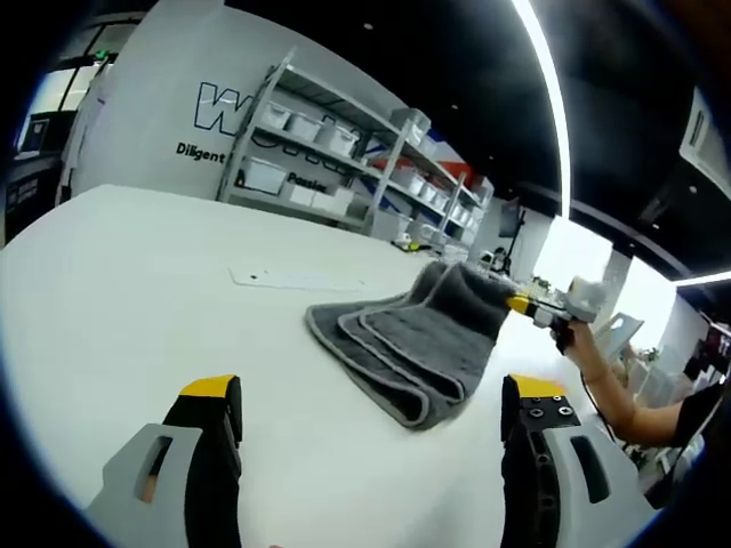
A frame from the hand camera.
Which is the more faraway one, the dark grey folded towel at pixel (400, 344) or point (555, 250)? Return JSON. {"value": "point (555, 250)"}
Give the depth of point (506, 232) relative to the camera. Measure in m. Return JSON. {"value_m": 2.119}
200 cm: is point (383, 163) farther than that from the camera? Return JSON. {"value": true}
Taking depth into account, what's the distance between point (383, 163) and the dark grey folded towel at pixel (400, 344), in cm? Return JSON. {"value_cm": 328.1}
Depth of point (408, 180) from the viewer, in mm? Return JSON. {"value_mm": 2946}
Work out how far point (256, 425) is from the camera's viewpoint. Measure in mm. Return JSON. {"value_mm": 123}
